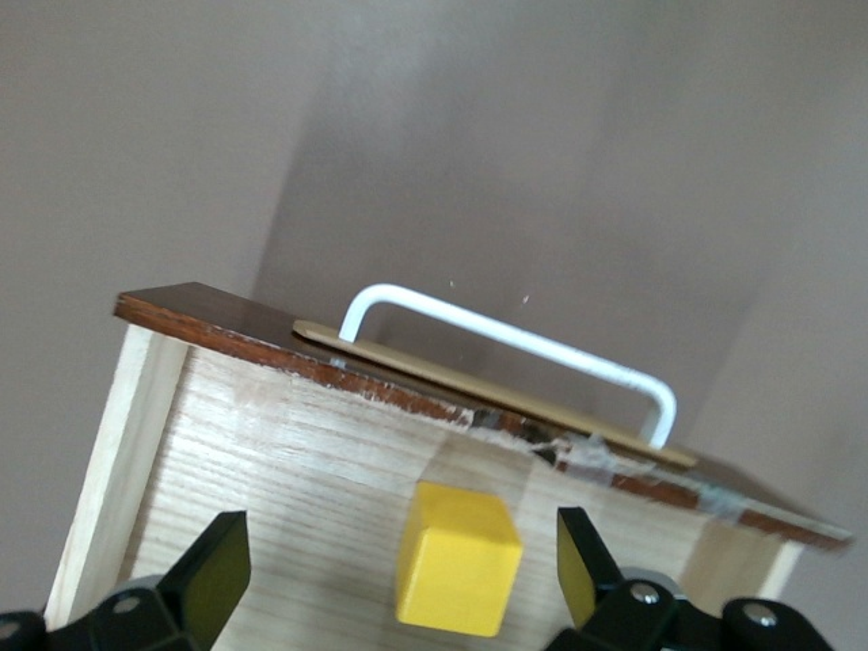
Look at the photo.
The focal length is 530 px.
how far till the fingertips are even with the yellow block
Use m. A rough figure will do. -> About 0.07 m
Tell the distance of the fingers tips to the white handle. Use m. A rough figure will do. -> About 0.15 m
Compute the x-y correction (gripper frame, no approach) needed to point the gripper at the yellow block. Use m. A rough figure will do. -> Right: 0.02 m; down: 0.05 m
